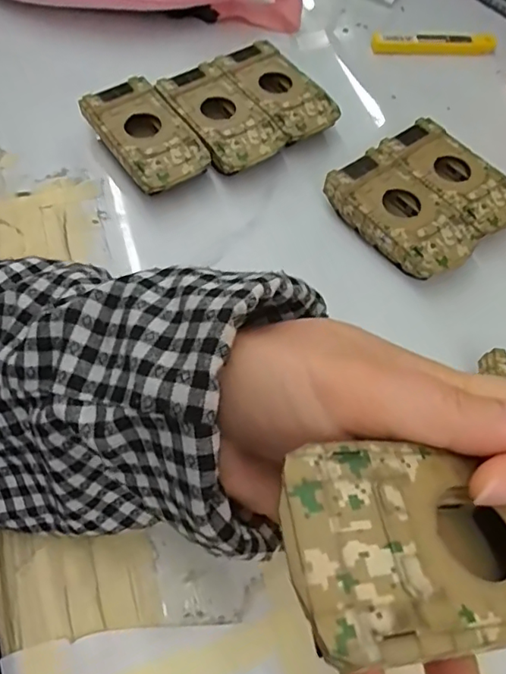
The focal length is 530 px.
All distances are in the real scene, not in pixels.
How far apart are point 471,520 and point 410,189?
0.790 ft

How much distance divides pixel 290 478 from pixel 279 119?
30.5cm

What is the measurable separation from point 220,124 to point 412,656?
0.338m

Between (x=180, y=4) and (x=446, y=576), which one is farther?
(x=180, y=4)

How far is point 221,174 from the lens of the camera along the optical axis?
1.183ft

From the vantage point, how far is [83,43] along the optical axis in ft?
1.381

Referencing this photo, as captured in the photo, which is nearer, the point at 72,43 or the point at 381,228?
the point at 381,228

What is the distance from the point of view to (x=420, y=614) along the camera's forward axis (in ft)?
0.372

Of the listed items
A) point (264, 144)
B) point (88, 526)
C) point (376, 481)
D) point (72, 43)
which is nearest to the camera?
point (376, 481)

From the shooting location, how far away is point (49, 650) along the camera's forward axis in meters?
0.223

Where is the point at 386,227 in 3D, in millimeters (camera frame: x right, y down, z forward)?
(81, -66, 325)

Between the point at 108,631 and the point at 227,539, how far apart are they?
110 millimetres

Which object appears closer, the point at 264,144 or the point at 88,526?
the point at 88,526

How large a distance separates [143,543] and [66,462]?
82mm

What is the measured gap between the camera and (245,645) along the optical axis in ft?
0.753

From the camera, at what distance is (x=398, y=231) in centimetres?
32.3

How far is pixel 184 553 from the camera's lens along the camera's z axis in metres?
0.248

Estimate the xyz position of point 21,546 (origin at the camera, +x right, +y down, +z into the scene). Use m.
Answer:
(-0.105, 0.096, 0.243)

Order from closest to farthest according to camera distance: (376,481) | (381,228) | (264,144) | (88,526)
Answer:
(376,481) < (88,526) < (381,228) < (264,144)

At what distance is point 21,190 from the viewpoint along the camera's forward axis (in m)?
0.361

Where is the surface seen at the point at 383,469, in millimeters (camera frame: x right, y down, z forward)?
(33, 34, 135)

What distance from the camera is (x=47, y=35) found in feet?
1.413

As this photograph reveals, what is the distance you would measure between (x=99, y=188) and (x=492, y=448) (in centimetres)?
30.9
